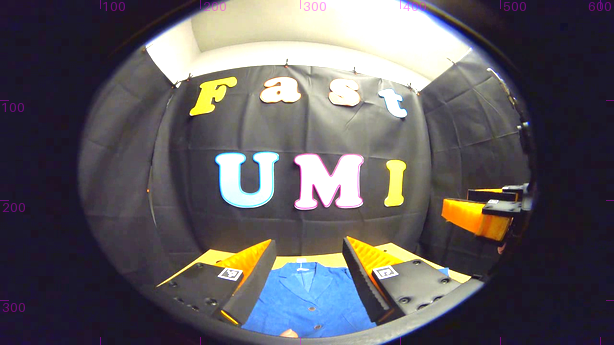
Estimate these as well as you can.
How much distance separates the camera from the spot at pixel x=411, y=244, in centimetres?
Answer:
79.7
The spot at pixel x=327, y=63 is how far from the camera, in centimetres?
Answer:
80.2
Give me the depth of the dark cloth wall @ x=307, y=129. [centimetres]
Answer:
74.9
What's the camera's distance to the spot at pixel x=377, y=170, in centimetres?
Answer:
77.7
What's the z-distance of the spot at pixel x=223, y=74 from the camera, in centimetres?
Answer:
69.8
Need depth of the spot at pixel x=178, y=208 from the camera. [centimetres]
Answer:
65.1
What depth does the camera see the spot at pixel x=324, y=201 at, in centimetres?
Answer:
75.0
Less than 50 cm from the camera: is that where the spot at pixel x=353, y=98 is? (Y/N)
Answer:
N
